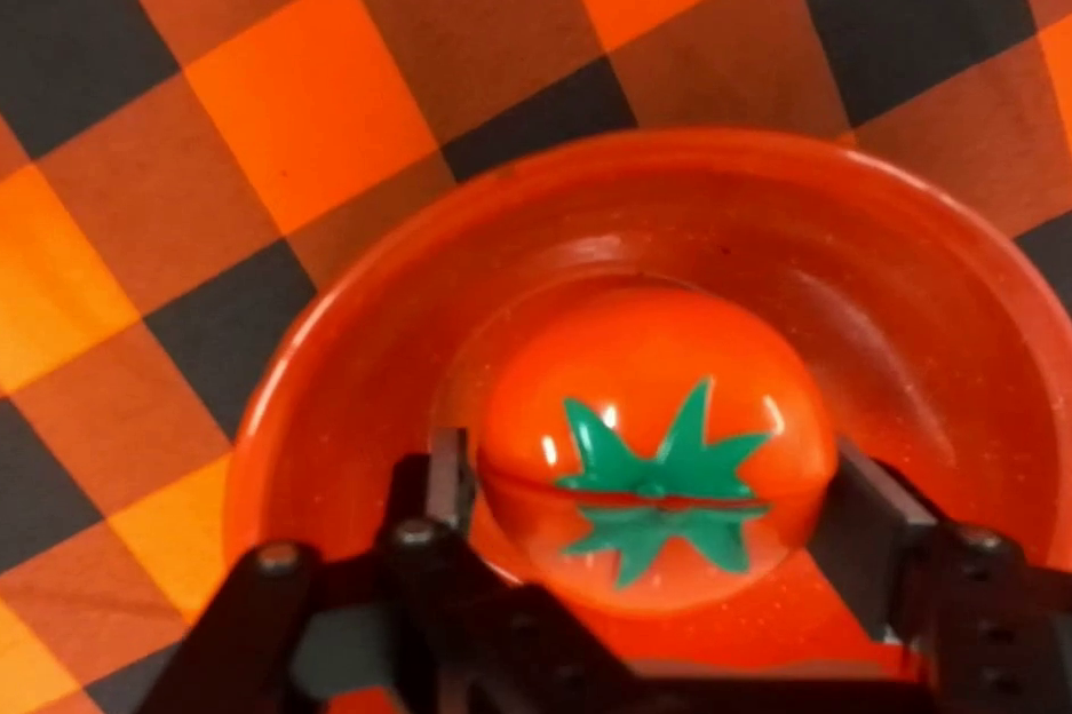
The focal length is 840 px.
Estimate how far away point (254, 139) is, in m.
0.181
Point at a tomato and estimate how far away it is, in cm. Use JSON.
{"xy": [657, 341], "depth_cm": 14.1}
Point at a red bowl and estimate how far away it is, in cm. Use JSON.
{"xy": [714, 192], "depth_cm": 14.2}
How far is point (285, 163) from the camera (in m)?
0.183
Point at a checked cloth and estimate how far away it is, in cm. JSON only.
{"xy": [12, 288], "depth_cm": 19.5}
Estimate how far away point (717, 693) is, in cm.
9.4
